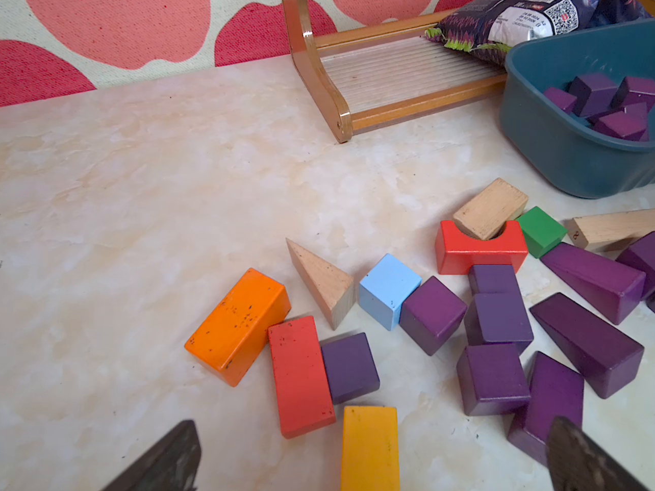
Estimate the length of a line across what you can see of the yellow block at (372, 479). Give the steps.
Real size ~ 2.9 cm
Endpoints: (341, 479), (399, 479)
Size in the image = 399 - 341 = 58 px
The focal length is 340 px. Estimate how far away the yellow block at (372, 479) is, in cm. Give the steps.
Depth = focal length * real size / size in the image = 340 * 2.9 / 58 = 17.0 cm
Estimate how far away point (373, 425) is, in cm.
18.2
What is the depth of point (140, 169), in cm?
32.7
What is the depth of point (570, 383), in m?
0.199
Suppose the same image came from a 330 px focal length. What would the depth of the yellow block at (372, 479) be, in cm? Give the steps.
Depth = focal length * real size / size in the image = 330 * 2.9 / 58 = 16.5 cm
